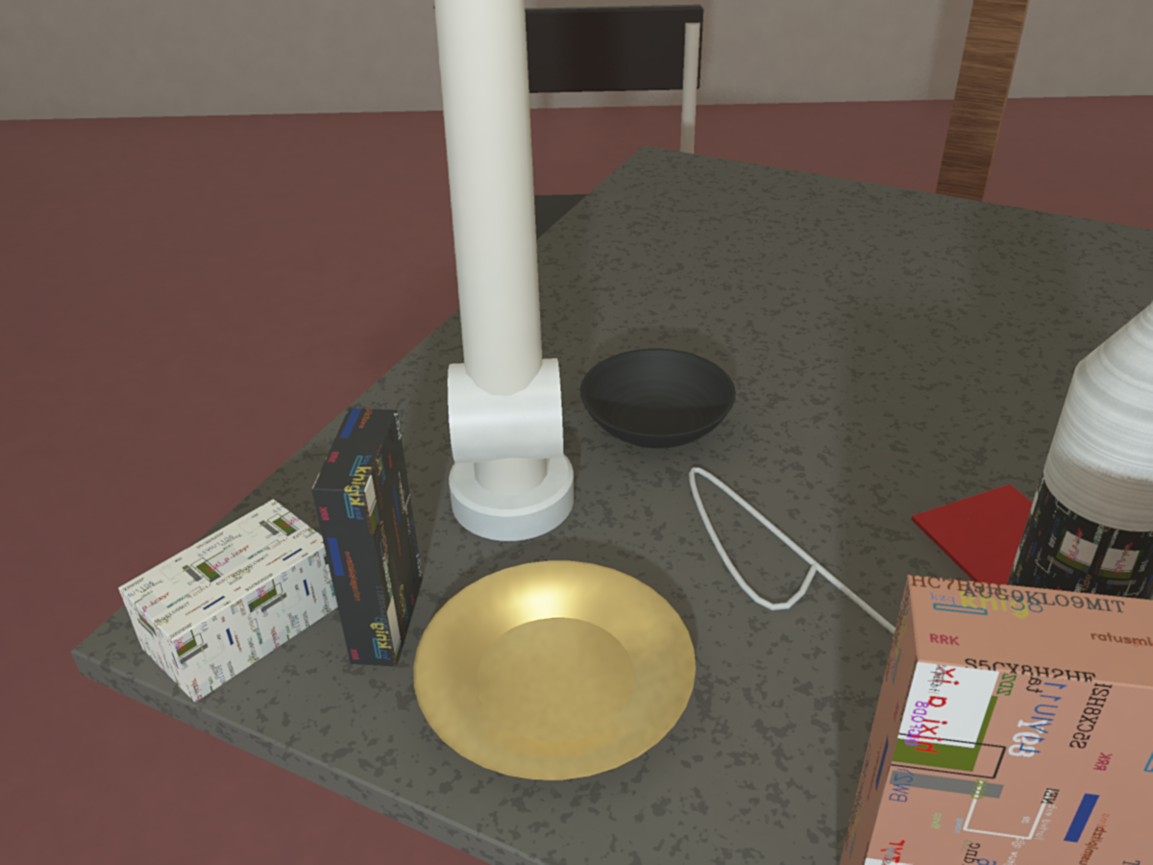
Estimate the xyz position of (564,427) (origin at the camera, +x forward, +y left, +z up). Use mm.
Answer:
(1008, 12, 5)

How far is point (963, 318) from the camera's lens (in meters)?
1.154

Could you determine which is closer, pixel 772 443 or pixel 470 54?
pixel 470 54

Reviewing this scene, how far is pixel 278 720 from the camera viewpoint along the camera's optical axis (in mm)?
738

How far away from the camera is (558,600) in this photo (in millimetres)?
813

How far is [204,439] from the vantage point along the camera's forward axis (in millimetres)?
2370

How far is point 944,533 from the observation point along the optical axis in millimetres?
871

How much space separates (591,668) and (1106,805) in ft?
1.217

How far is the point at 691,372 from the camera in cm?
103.3

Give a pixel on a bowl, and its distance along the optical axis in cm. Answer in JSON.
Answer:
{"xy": [657, 397], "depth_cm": 103.7}

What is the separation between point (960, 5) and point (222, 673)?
3866 mm

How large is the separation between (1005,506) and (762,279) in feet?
1.444

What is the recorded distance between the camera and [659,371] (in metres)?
1.042

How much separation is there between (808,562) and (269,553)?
1.384 ft

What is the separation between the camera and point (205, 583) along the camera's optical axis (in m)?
0.755

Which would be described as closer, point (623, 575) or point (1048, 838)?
point (1048, 838)

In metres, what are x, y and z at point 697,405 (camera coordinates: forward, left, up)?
(1.019, -0.117, 0.027)
